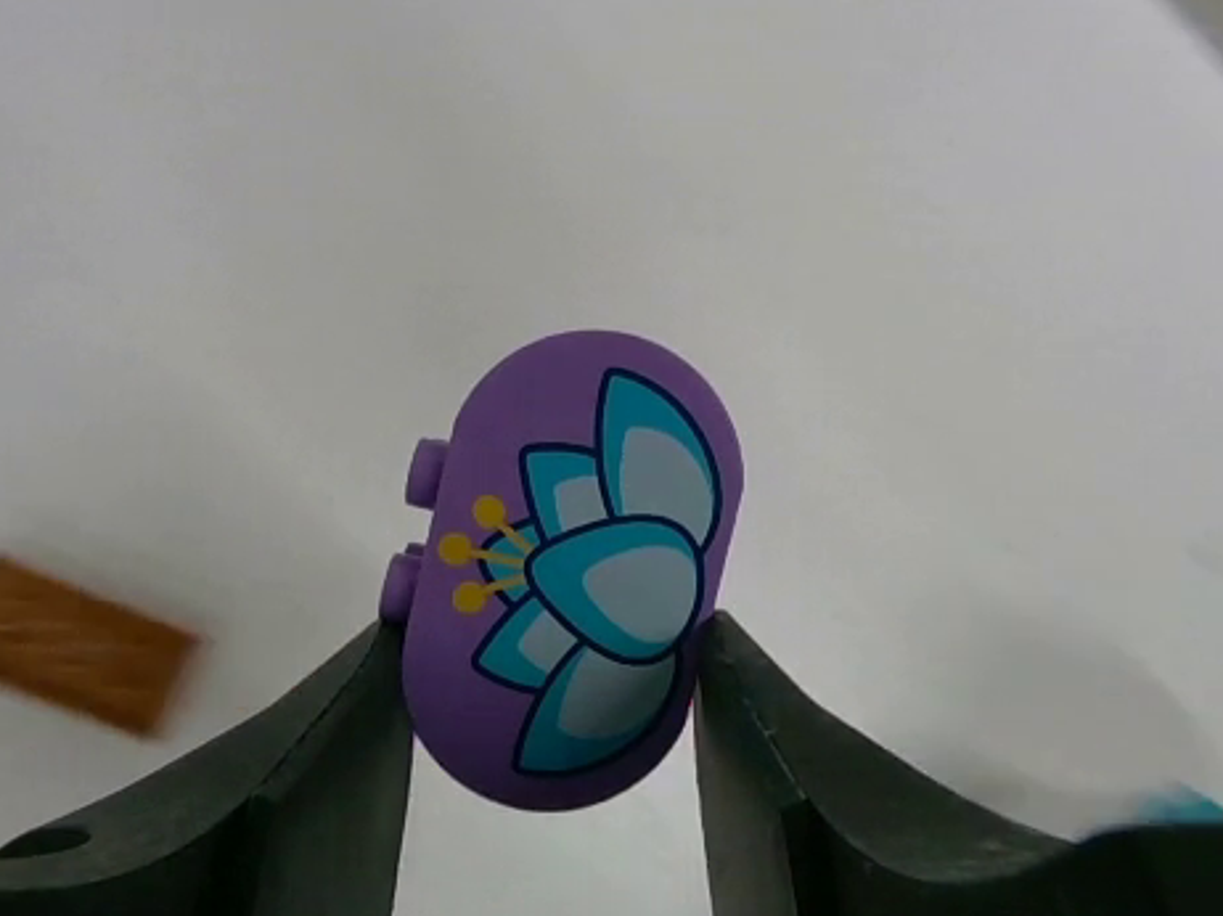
For the purple oval lego located at x=591, y=480 and the brown brick located at x=25, y=628, whose distance to the camera is larger? -> brown brick
Any idea how wide the purple oval lego located at x=591, y=480 is in centimeters? Leave out the unit. -> 3.7
What would a ruler say the purple oval lego located at x=591, y=480 is, lengthwise in centimeters? Leave out the unit. -> 6.2
